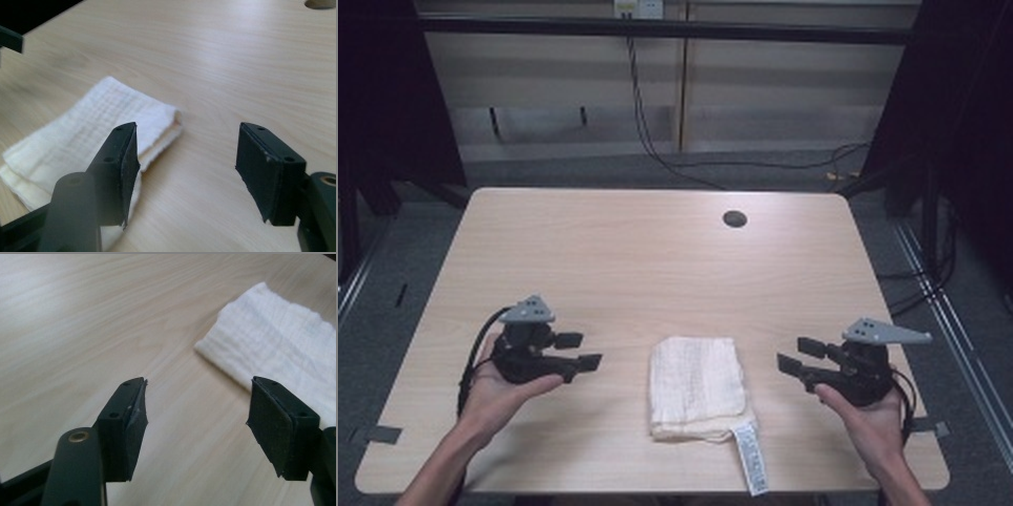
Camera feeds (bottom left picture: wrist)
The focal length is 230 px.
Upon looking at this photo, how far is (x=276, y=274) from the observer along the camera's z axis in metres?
0.348

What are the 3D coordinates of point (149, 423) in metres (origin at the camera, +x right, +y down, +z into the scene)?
(-0.014, 0.033, 0.175)

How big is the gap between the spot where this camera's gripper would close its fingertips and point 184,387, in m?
0.086

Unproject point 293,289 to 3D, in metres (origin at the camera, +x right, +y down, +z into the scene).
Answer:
(0.189, -0.137, 0.333)

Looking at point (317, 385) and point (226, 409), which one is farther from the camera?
point (317, 385)

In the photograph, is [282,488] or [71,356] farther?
[71,356]

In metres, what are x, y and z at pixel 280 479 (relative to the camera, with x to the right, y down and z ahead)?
(0.086, 0.076, 0.169)

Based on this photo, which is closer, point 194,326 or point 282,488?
point 282,488

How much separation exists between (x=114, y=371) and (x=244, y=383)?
118 millimetres

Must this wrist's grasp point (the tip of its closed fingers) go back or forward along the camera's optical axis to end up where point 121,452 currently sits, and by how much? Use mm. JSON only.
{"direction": "back", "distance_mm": 39}

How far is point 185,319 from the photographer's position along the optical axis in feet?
0.812

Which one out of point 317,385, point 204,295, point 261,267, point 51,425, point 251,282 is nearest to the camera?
point 51,425

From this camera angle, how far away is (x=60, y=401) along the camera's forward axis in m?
0.171

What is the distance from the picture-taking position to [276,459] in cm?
7.8

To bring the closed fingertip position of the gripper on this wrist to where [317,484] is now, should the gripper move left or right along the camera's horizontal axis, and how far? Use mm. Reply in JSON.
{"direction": "right", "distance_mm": 31}

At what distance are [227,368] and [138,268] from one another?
173 mm

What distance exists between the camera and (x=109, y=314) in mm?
230

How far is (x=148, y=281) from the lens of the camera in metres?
0.272

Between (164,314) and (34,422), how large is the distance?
0.159 metres

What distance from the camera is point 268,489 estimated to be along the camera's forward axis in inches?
6.43

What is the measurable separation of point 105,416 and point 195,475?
0.111 meters

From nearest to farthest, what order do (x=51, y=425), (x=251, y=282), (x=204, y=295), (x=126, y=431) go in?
(x=126, y=431) → (x=51, y=425) → (x=204, y=295) → (x=251, y=282)

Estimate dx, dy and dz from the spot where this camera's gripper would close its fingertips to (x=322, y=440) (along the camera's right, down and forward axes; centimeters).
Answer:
(3.1, 1.1, -4.7)

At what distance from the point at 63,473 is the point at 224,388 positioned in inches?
6.70

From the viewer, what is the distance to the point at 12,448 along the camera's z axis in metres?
0.148

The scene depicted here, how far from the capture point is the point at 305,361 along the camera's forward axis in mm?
229

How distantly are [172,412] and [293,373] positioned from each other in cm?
13.0
